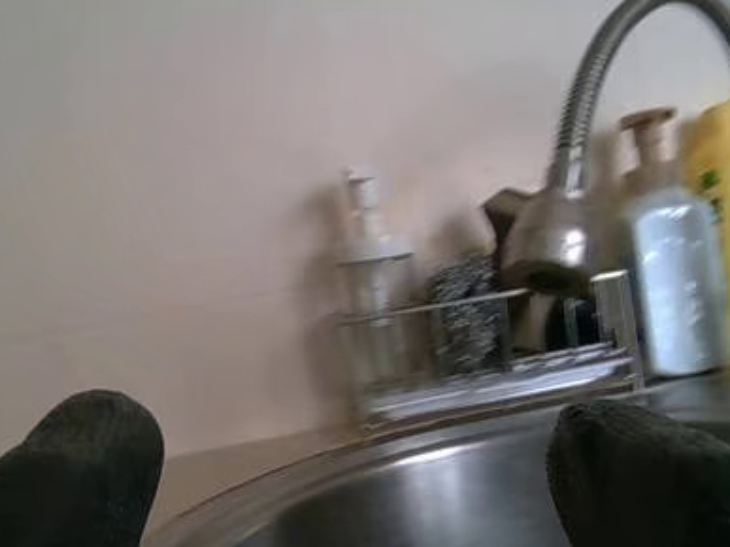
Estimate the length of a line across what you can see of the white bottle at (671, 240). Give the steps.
True size ≈ 18.4 cm
Edges: (648, 112), (695, 372)
Apparent size = sqrt((695 - 648)^2 + (372 - 112)^2) = 264 px
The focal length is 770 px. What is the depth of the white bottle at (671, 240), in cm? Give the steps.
Depth = focal length * true size / apparent size = 770 * 18.4 / 264 = 53.7 cm
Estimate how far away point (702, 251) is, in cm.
52.2
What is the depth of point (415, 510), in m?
0.48
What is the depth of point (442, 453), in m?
0.49
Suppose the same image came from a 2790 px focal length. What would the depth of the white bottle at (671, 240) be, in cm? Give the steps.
Depth = focal length * true size / apparent size = 2790 * 18.4 / 264 = 194.5 cm
